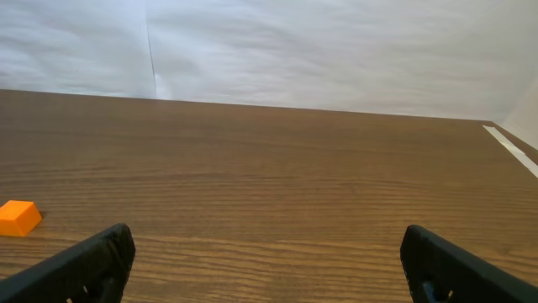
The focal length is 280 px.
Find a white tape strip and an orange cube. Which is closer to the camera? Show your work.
White tape strip: pixel (516, 151), depth ≈ 55.4 cm
Orange cube: pixel (19, 213), depth ≈ 28.7 cm
Comparison: 28.7 < 55.4
Closer to the camera: orange cube
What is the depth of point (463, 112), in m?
0.653
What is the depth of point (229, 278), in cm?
27.5
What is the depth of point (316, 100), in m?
0.633
